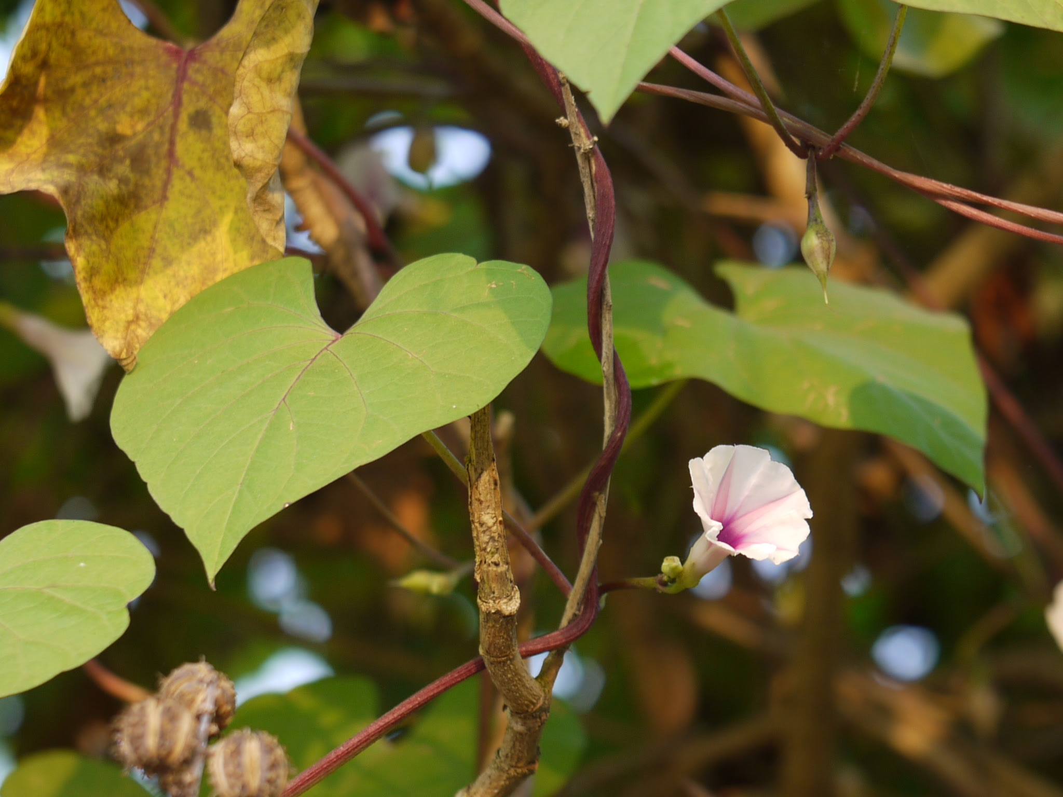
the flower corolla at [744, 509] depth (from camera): 25 cm.
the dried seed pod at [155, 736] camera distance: 22 cm.
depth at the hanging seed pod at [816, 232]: 27 cm.
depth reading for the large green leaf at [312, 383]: 26 cm.
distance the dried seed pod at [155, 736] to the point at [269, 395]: 6 cm.
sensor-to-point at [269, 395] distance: 26 cm.
